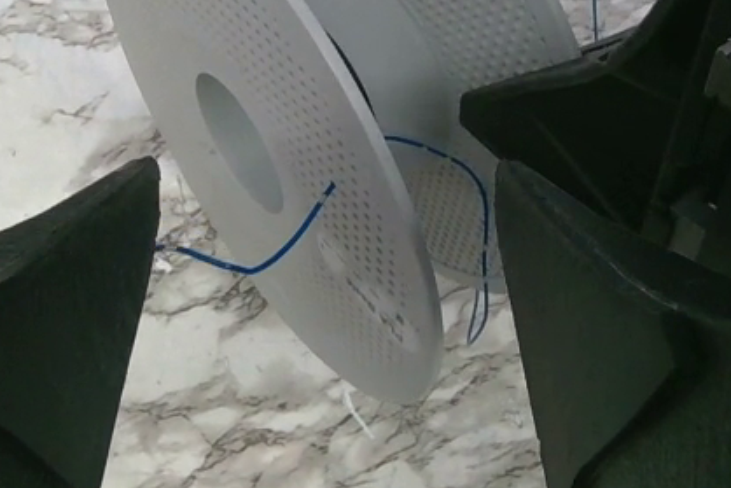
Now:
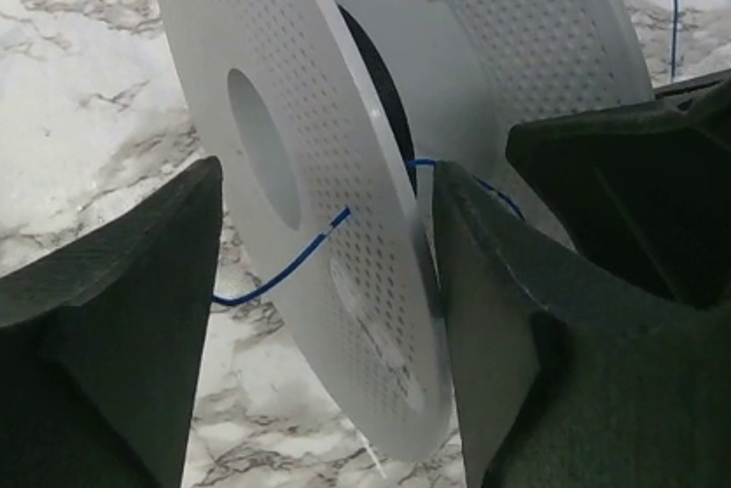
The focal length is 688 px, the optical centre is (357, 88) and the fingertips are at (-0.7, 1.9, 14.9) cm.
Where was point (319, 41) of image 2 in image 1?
[294, 38]
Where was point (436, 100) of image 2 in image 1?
[390, 80]
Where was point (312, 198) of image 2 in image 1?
[295, 180]
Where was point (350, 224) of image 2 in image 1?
[336, 197]
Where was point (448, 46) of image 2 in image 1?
[396, 30]
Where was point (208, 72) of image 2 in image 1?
[175, 79]
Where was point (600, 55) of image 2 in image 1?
[532, 23]
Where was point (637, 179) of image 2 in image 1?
[571, 127]
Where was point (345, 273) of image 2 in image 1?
[333, 243]
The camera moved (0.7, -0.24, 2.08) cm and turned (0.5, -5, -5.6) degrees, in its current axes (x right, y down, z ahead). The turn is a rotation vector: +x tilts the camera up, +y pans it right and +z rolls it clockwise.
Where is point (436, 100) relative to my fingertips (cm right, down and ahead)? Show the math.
In image 1: (390, 80)
Lens distortion: small
Without the rotation = (390, 80) rotated by (-0.5, 5, 5.6) degrees = (451, 92)
Disparity in x = 451 - 436 = 15 px
Pixels from centre = 451 - 357 = 94 px
Depth = (focal length * move right - pixels from centre * move ahead) / disparity = (688 * 0.7 - 94 * 2.08) / 15 = (481.6 - 195.52) / 15 = 286.08 / 15 = 19.1 cm
Right of the camera = (x - centre x) * depth / focal length = (436 - 357) * 19.1 / 688 = 2.2 cm
Down from the camera = (y - centre y) * depth / focal length = (100 - 88) * 19.1 / 688 = 0.3 cm
From the fingertips = (right, down, depth) - fingertips = (2.2, 0.3, 19.1) - (-0.7, 1.9, 14.9) = (2.9, -1.6, 4.2) cm
Between the fingers? no
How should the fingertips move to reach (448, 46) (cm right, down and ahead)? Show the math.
In image 1: (396, 30)
Lens distortion: small
Without the rotation = (396, 30) rotated by (-0.5, 5, 5.6) degrees = (462, 43)
Disparity in x = 462 - 448 = 14 px
Pixels from centre = 462 - 357 = 105 px
Depth = (focal length * move right - pixels from centre * move ahead) / disparity = (688 * 0.7 - 105 * 2.08) / 14 = (481.6 - 218.4) / 14 = 263.2 / 14 = 18.8 cm
Right of the camera = (x - centre x) * depth / focal length = (448 - 357) * 18.8 / 688 = 2.5 cm
Down from the camera = (y - centre y) * depth / focal length = (46 - 88) * 18.8 / 688 = -1.1 cm
From the fingertips = (right, down, depth) - fingertips = (2.5, -1.1, 18.8) - (-0.7, 1.9, 14.9) = (3.2, -3.0, 3.9) cm
Between the fingers? no
